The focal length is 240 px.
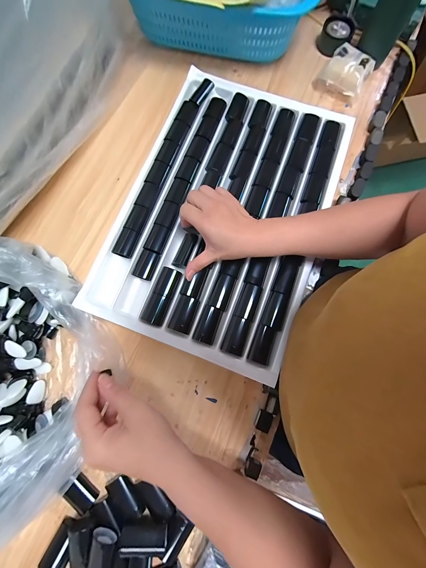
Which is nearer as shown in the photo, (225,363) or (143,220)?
(225,363)

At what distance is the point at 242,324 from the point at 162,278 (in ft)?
0.492

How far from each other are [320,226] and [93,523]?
506mm

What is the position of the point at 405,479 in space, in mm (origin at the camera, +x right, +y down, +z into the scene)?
(109, 111, 137)

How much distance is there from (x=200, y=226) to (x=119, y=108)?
33.0cm

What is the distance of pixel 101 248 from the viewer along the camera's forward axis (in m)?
0.423

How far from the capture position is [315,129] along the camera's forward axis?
0.457 meters

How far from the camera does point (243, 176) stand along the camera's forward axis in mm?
435

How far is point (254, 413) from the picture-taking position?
1.228ft

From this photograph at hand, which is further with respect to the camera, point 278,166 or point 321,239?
point 278,166

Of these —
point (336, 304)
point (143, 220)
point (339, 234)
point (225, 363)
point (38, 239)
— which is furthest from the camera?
point (38, 239)

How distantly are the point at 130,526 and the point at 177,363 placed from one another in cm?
21.8

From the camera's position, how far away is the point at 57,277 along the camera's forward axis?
0.346m

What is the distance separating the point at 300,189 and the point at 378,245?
0.585ft

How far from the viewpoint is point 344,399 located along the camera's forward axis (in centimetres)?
17.7

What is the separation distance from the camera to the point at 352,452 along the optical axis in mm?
159

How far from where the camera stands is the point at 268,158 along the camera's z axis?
1.465ft

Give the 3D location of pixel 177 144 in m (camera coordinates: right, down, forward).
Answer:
(-0.067, -0.263, 0.454)

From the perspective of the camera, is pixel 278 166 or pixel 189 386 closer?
pixel 189 386

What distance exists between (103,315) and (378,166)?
143.2cm

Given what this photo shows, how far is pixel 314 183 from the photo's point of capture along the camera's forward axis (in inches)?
16.82

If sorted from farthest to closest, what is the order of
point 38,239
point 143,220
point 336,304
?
point 38,239 → point 143,220 → point 336,304

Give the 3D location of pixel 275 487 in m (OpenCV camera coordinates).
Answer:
(0.151, 0.495, 0.586)
